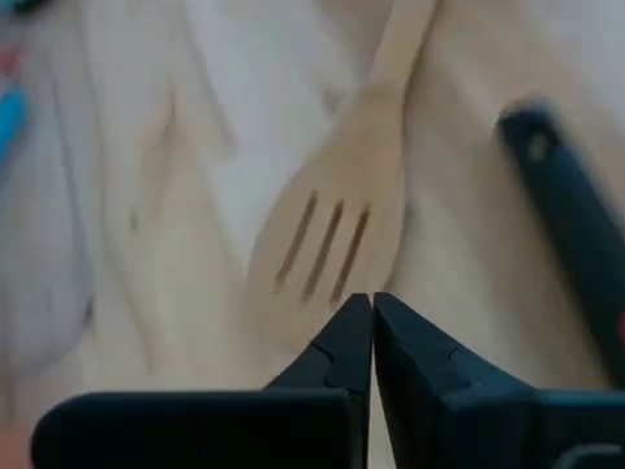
camera depth of the surface at (350, 37):
22.1 cm.
distance camera to the surface at (93, 159):
24.2 cm.
distance from the surface at (216, 130) to the surface at (44, 61):
14.8 cm.
spatial distance the surface at (547, 74) to the surface at (93, 159):
23.7 cm.
